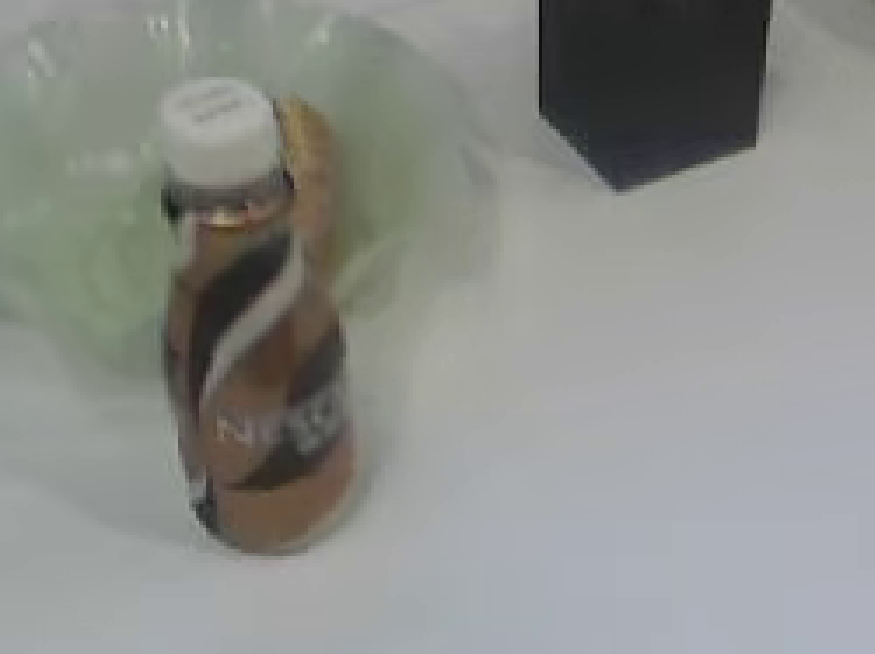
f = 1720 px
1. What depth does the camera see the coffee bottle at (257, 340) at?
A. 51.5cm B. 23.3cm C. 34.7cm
A. 51.5cm
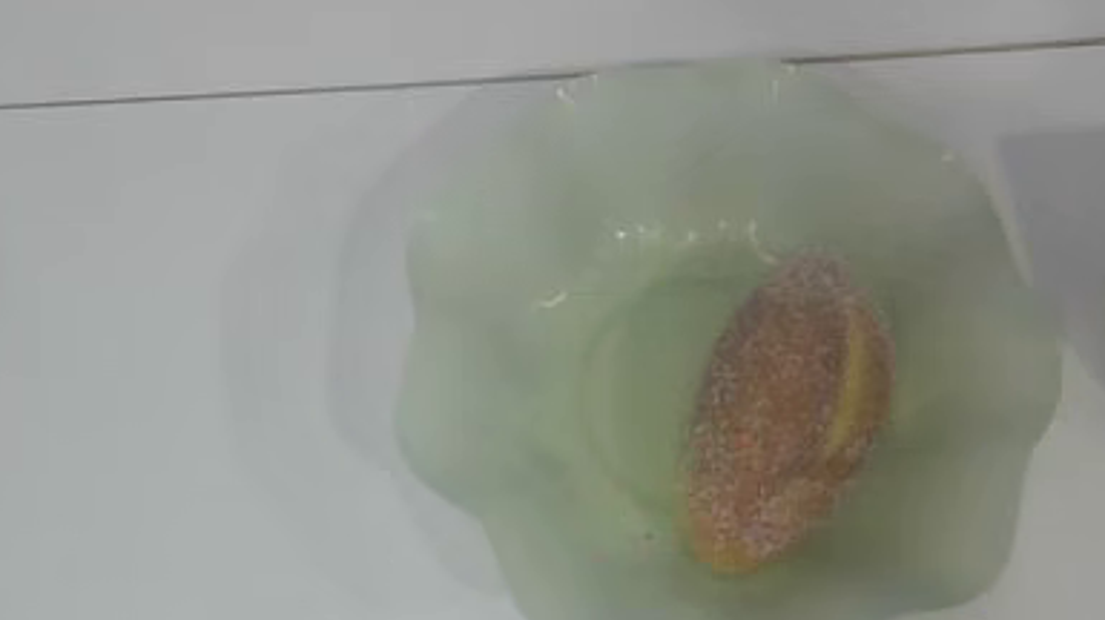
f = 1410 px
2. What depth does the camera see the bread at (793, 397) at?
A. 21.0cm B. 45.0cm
B. 45.0cm
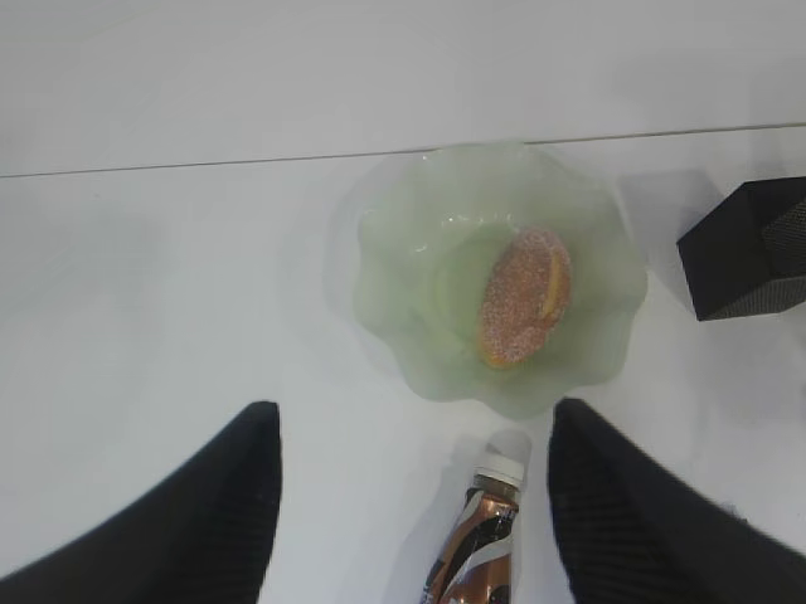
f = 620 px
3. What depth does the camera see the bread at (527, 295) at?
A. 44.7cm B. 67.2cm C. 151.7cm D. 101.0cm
A. 44.7cm
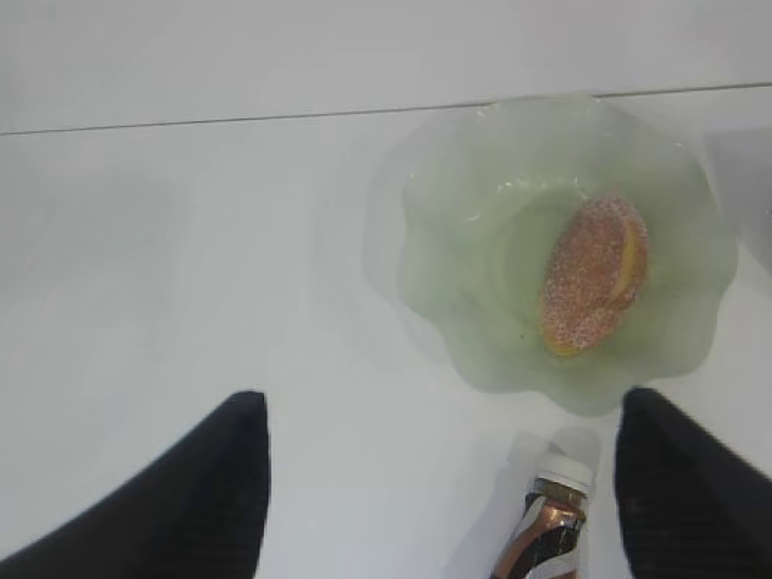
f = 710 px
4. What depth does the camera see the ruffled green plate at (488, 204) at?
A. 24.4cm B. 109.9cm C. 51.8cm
C. 51.8cm
